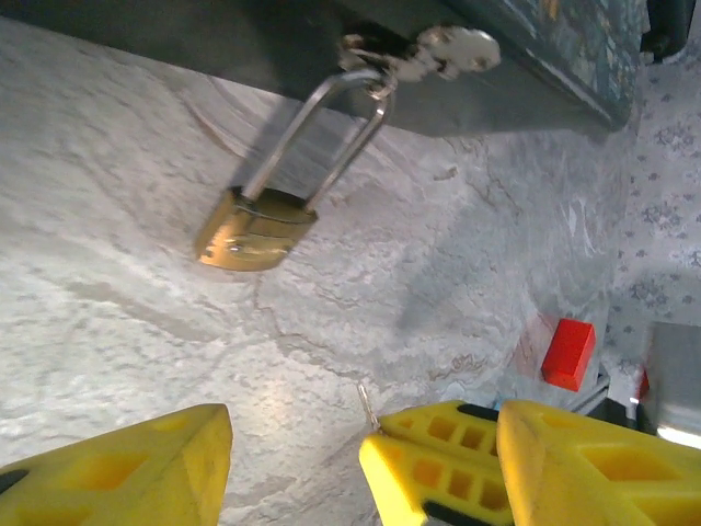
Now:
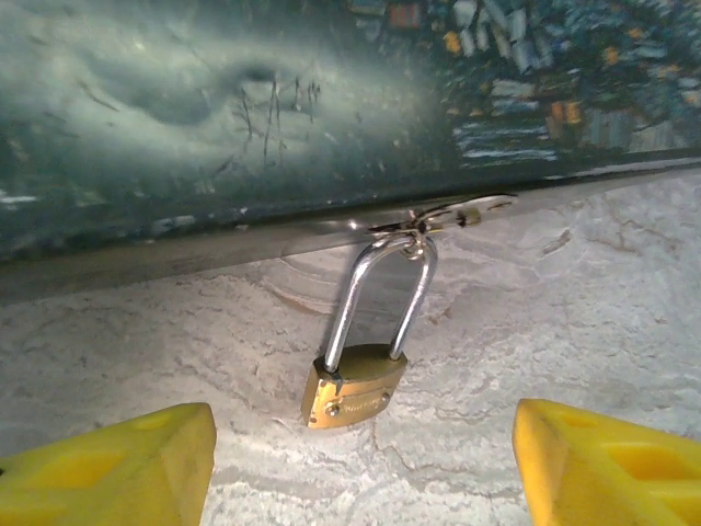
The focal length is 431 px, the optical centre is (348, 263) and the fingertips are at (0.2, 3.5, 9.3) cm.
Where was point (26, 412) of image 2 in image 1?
out of view
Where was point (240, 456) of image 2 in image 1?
[116, 274]
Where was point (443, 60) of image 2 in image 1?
out of view
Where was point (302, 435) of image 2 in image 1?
[188, 272]
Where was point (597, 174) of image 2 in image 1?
[551, 74]
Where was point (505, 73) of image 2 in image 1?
out of view
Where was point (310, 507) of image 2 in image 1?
[180, 346]
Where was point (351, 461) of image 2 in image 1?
[229, 312]
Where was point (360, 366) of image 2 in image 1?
[274, 208]
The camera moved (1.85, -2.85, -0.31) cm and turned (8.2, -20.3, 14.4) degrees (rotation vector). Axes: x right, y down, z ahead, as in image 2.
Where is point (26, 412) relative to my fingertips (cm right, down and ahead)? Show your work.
In image 1: out of view, so can't triangulate
Depth by eye ~ 10.9 cm
Right of the camera = (x - centre x) * depth / focal length = (26 - 348) * 10.9 / 431 = -8.1 cm
Down from the camera = (y - centre y) * depth / focal length = (412 - 263) * 10.9 / 431 = 3.8 cm
Offset = (right, down, depth) - fingertips = (-8.1, 3.8, 10.9) - (0.2, 3.5, 9.3) = (-8.3, 0.3, 1.6) cm
Between the fingers? no
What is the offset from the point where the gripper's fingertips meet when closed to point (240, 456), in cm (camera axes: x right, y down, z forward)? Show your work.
In image 1: (116, 274)
Lens distortion: small
With the camera's turn undone = (116, 274) rotated by (-8.2, 20.3, -14.4) degrees = (300, 366)
Parallax in y = 366 - 456 = -90 px
Pixels from centre = 366 - 263 = 103 px
Depth = (focal length * move down - pixels from centre * move ahead) / parallax = (431 * (-2.85) - 103 * (-0.31)) / (-90) = (-1228.35 - (-31.93)) / (-90) = -1196.42 / (-90) = 13.3 cm
Right of the camera = (x - centre x) * depth / focal length = (240 - 348) * 13.3 / 431 = -3.3 cm
Down from the camera = (y - centre y) * depth / focal length = (456 - 263) * 13.3 / 431 = 6.0 cm
Offset = (right, down, depth) - fingertips = (-3.3, 6.0, 13.3) - (0.2, 3.5, 9.3) = (-3.5, 2.5, 4.0) cm
Between the fingers? no
